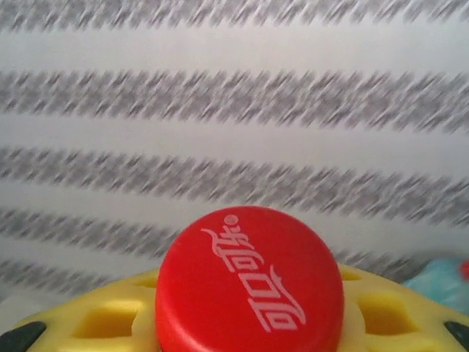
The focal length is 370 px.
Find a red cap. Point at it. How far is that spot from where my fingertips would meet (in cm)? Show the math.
Where the fingertips would meet: pixel (245, 280), depth ≈ 9.3 cm
Red cap: pixel (250, 290), depth ≈ 5.5 cm
Forward = object depth - fingertip depth = 5.5 - 9.3 = -3.8 cm
Right of the fingertips ≈ 0.0 cm
Down from the fingertips ≈ -1.3 cm
Straight-line distance = sqrt(forward^2 + right^2 + down^2) = sqrt((-3.8)^2 + 0.0^2 + (-1.3)^2) = 4.0 cm
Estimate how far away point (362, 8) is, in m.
0.436
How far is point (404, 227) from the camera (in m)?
0.523
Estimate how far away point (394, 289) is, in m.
0.074
